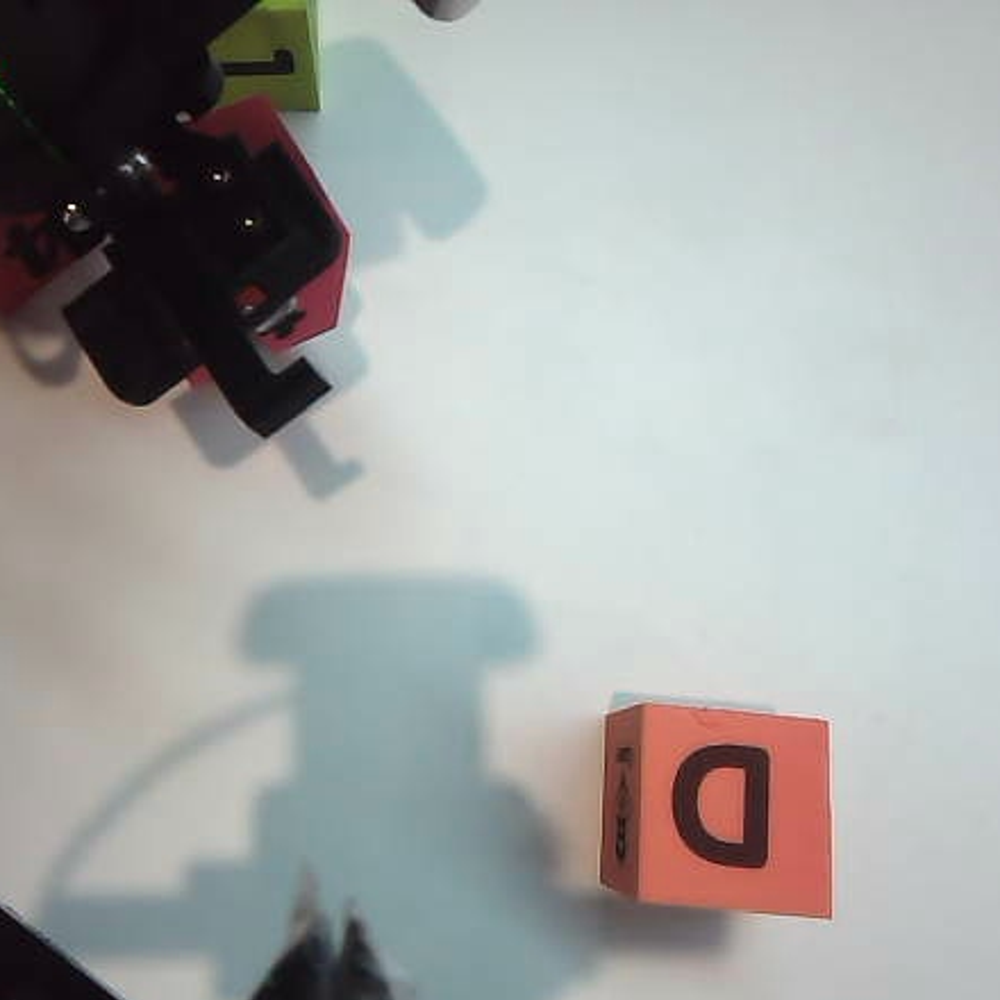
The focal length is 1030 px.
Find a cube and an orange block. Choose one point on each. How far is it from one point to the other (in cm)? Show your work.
Cube: pixel (267, 55), depth ≈ 34.3 cm
Orange block: pixel (717, 794), depth ≈ 27.2 cm
Difference in the image plane ≈ 26.1 cm
Depth difference = 34.3 - 27.2 = 7.1 cm
Straight-line distance = √(difference in the image plane² + depth difference²) = √(26.1² + 7.1²) = 27.0 cm
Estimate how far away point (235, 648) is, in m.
0.328
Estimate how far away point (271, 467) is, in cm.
34.2
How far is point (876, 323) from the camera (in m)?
0.359
